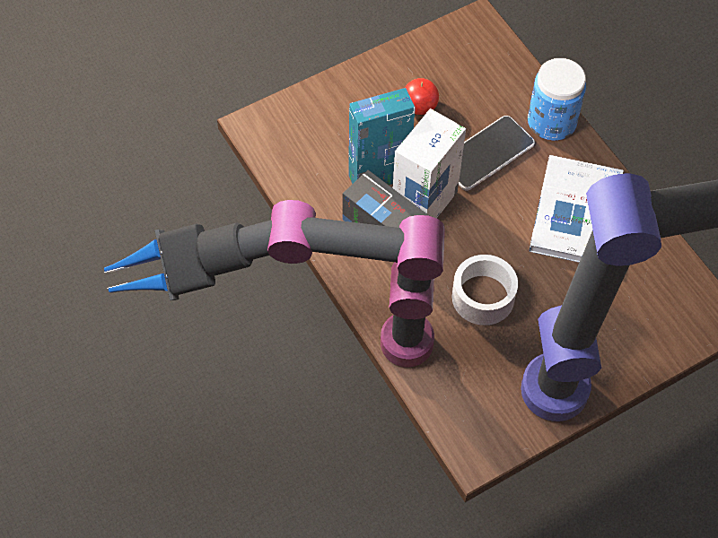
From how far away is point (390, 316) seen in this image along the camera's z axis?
2073mm

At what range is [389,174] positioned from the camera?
2.20 metres

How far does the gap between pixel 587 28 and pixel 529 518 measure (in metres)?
1.21

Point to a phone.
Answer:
(492,151)

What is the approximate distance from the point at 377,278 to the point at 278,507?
0.68m

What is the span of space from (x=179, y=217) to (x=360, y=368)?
52.1 centimetres

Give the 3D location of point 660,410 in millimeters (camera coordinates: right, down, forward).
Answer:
(592, 278, 2746)

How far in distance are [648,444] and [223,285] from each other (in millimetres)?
910

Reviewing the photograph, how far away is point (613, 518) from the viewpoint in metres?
2.63

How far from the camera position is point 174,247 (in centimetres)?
192.6

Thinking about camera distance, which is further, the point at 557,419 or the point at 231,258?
the point at 557,419

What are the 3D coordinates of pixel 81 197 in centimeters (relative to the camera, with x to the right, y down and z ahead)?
(-59.2, -15.2, 297.7)

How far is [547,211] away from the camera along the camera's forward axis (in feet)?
7.17

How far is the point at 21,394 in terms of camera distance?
274.6 cm

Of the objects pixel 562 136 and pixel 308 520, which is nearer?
pixel 562 136

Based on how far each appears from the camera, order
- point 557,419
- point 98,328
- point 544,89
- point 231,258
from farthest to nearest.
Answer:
point 98,328 → point 544,89 → point 557,419 → point 231,258

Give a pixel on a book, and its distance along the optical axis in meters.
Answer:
[565, 208], 2.187 meters

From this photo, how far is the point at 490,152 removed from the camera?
2.25 metres

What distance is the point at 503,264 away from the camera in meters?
2.10
